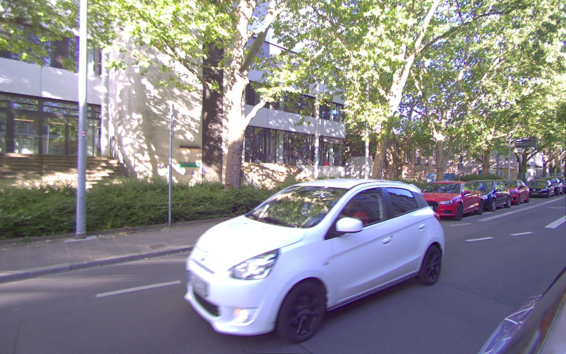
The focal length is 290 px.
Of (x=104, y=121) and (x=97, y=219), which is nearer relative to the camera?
(x=97, y=219)

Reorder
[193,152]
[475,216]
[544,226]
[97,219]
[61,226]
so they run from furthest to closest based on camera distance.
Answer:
[193,152], [475,216], [544,226], [97,219], [61,226]

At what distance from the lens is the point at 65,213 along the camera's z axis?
6917mm

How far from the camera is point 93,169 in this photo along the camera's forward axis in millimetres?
13224

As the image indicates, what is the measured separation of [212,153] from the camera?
17.6 m

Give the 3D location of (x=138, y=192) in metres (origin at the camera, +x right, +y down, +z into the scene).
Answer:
(-4.07, 0.53, 8.47)

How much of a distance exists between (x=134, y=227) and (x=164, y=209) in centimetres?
91

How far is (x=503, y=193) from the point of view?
47.5 ft

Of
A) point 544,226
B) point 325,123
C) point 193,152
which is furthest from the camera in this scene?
point 325,123

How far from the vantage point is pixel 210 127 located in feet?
57.5

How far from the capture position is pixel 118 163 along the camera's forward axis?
14.5 meters

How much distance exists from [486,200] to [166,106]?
634 inches

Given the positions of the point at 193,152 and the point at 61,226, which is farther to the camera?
the point at 193,152

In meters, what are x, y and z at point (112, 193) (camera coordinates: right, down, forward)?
(-4.46, 0.50, 7.83)

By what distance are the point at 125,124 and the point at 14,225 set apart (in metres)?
9.90

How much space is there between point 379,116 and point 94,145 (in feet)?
56.3

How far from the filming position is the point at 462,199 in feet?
35.3

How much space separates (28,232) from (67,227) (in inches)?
26.3

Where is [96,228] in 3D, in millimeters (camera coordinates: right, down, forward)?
(-4362, 1264, 6980)

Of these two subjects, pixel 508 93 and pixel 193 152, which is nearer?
pixel 193 152

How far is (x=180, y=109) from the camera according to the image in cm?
1630

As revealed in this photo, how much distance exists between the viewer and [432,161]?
177ft

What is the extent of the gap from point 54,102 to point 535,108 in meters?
41.4
